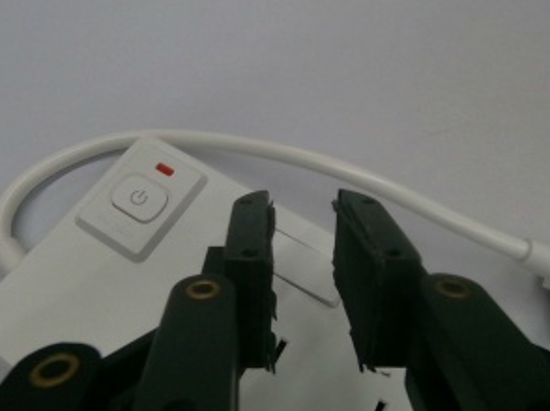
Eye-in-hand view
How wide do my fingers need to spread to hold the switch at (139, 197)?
Around 1.3 cm across.
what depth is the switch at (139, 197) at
I'd say 13.7 cm.
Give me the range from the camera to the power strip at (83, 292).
Approximately 12.3 cm.
